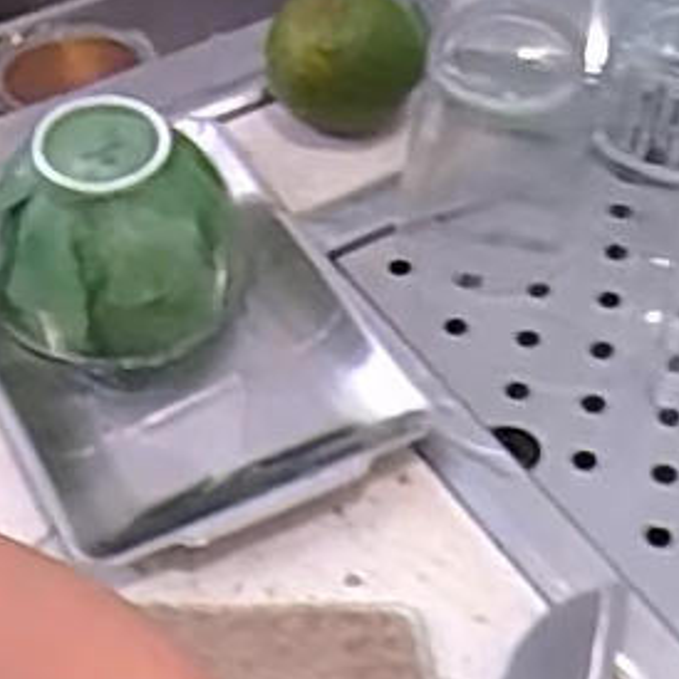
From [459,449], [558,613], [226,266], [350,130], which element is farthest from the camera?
[350,130]

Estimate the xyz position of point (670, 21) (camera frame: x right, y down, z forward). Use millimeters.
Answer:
(136, -131, 623)

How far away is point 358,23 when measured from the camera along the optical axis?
0.649 meters

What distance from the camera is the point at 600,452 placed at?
551mm

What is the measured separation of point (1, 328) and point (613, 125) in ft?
0.883

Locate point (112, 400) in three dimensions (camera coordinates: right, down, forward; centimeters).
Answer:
(-8.8, 2.4, 59.1)

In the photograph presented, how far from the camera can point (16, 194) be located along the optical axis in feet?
1.880

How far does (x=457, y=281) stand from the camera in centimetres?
61.4

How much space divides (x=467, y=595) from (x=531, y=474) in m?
0.059

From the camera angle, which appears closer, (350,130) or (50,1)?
(350,130)

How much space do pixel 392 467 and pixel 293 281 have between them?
0.098 meters

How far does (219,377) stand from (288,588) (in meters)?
0.105

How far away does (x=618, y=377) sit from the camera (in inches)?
22.73

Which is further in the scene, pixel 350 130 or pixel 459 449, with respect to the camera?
pixel 350 130

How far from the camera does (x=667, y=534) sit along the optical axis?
527 millimetres

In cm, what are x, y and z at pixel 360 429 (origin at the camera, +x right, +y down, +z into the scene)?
(0.7, 3.2, 54.2)

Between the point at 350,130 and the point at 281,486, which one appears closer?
the point at 281,486

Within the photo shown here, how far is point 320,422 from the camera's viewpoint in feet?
1.842

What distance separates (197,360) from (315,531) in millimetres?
98

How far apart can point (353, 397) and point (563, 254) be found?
120mm

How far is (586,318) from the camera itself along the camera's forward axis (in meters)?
0.601

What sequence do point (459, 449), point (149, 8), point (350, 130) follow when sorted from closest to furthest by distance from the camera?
point (459, 449), point (350, 130), point (149, 8)

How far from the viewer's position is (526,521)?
1.746 ft
